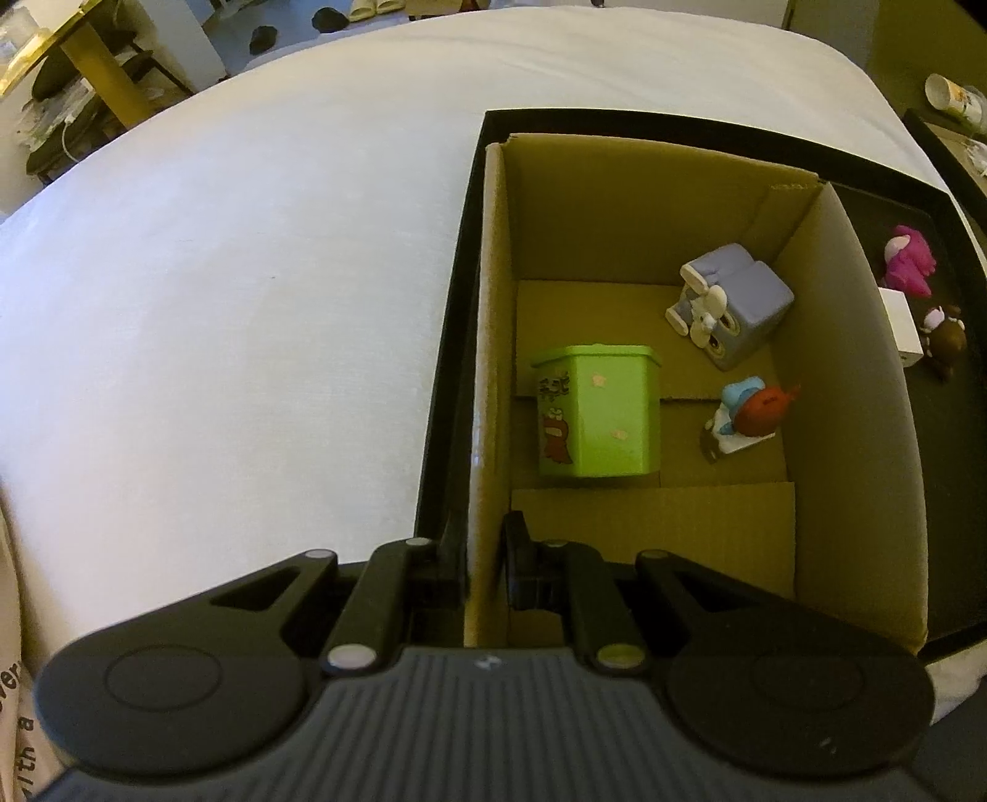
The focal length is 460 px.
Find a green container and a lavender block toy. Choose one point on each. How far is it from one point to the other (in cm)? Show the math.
Green container: at (595, 413), depth ≈ 16.4 cm
Lavender block toy: at (733, 303), depth ≈ 17.7 cm
Gap in the image plane ≈ 8.4 cm
Depth gap = 17.7 − 16.4 = 1.3 cm
Straight-line distance = √(gap in the image plane² + depth gap²) = √(8.4² + 1.3²) = 8.5 cm
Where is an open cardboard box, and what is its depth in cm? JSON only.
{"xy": [857, 395], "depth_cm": 14.0}
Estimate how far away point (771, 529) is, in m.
0.183
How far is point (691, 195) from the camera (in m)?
0.170
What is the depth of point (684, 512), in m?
0.188
